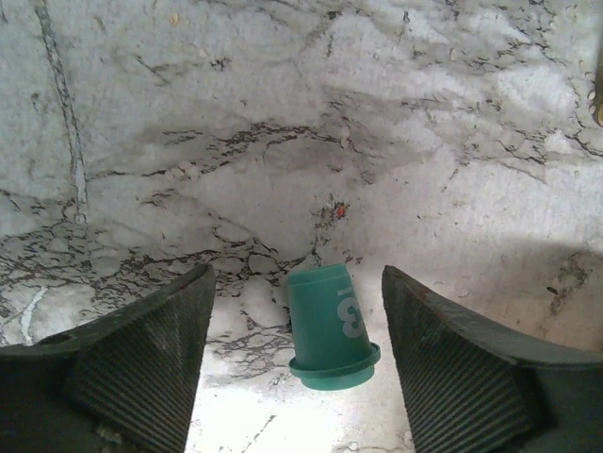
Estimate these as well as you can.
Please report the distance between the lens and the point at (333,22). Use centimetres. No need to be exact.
16 cm
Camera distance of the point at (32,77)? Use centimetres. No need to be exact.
14 cm
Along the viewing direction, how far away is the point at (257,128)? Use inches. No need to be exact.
6 in
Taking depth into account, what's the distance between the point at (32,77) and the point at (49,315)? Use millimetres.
93 mm
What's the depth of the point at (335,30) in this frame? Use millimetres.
156 mm
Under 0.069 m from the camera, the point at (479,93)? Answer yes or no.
No
